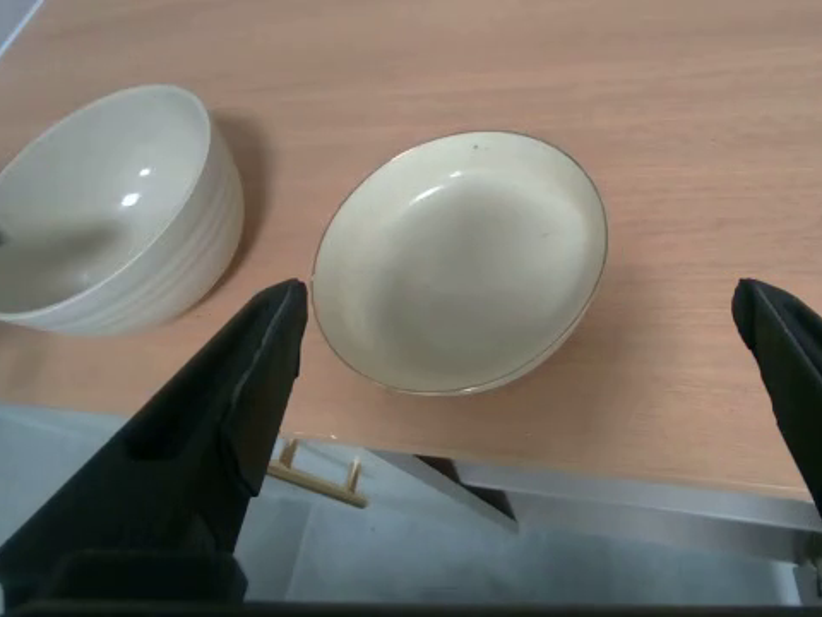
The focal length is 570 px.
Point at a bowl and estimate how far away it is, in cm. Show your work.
Location: (459, 263)
Edge pixels: (315, 263), (603, 263)
Span in the image = 603 - 315 = 288 px
Physical span ≈ 15.5 cm
Distance = focal length * physical span / span in the image = 570 * 15.5 / 288 = 30.7 cm
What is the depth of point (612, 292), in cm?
28.0
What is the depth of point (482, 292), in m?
0.300
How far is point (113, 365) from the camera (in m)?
0.342
